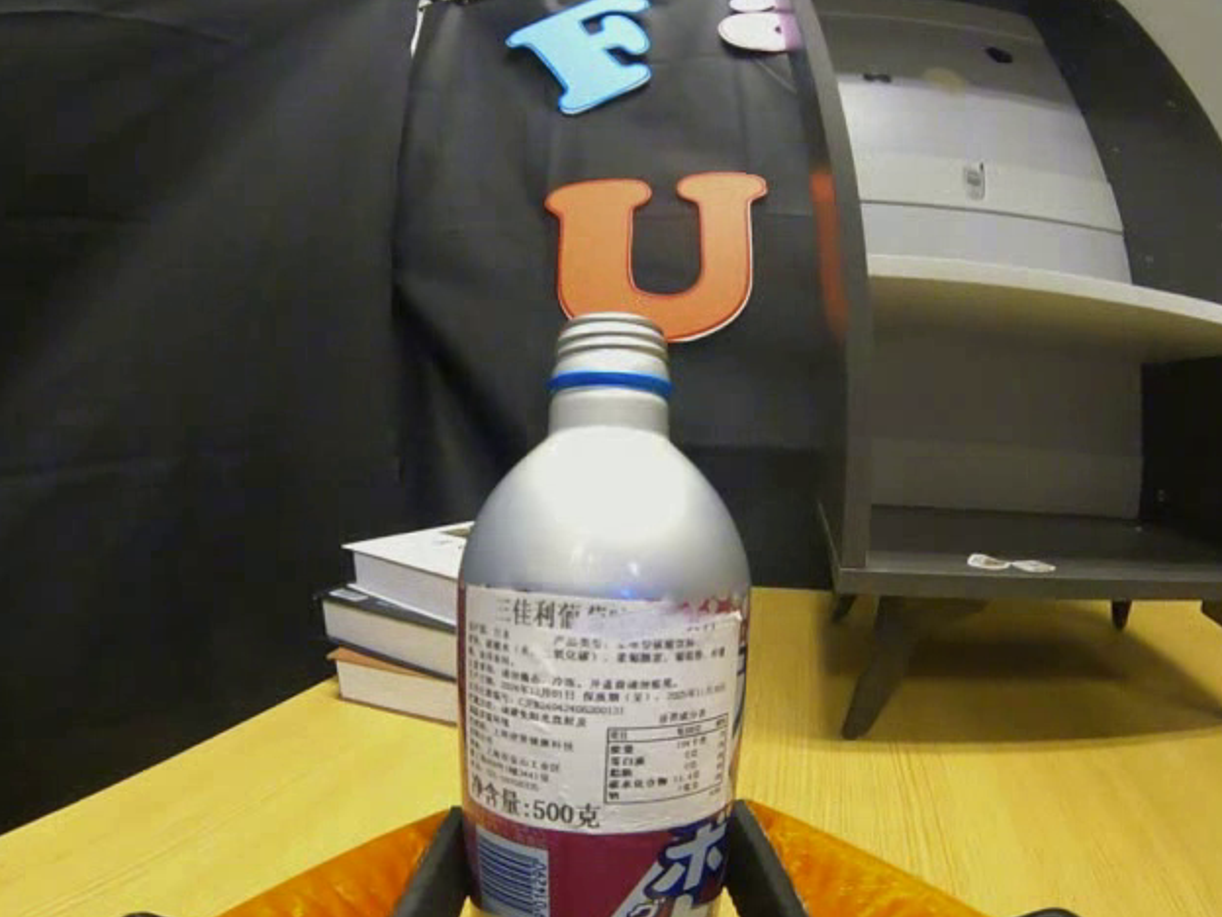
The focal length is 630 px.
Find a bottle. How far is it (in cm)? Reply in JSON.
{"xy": [608, 571], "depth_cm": 10.1}
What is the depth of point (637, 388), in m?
0.120
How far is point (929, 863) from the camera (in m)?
0.239
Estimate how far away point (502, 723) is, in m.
0.105
